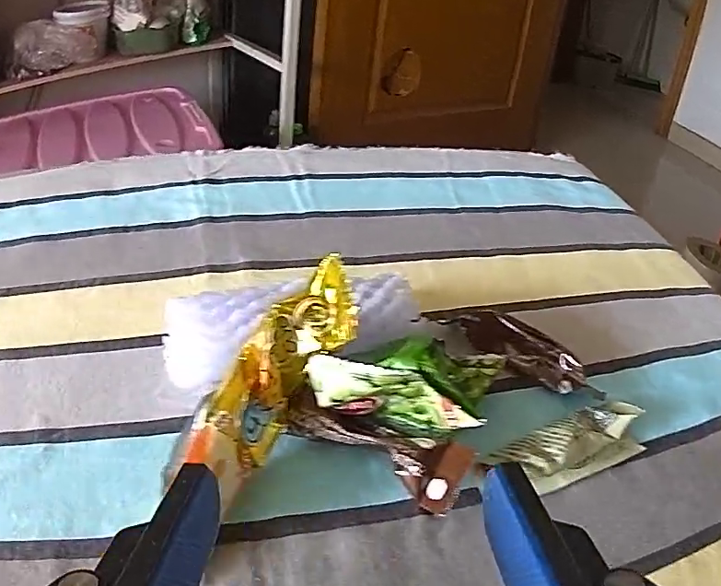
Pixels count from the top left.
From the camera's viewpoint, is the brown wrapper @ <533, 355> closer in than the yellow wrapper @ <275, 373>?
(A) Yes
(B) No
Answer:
B
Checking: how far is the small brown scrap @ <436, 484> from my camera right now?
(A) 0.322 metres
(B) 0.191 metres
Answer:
B
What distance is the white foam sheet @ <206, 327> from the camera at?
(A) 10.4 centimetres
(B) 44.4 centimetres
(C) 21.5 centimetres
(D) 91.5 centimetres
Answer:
C
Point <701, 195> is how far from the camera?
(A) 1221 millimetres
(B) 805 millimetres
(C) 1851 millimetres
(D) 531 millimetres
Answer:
C
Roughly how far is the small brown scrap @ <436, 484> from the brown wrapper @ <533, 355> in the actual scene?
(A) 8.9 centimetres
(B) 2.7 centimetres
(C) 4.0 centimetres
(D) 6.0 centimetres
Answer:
A
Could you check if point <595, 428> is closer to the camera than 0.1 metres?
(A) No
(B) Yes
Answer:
A
